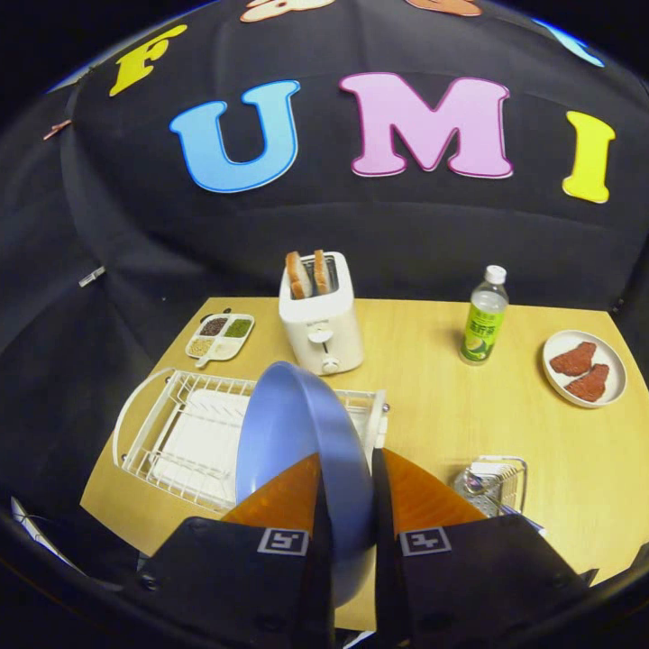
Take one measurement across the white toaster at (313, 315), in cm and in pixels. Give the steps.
Physical size: about 11.1 cm
Opposite edges: (282, 321), (353, 308)
Apparent size = sqrt((353 - 282)^2 + (321 - 308)^2) = 72 px
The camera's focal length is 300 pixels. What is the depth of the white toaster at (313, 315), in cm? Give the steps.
Distance from the camera = focal length * physical size / apparent size = 300 * 11.1 / 72 = 46.2 cm
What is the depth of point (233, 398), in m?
0.492
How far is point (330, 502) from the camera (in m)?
0.088
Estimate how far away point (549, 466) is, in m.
0.337
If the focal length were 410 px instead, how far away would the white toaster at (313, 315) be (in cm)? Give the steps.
Distance from the camera = focal length * physical size / apparent size = 410 * 11.1 / 72 = 63.2 cm
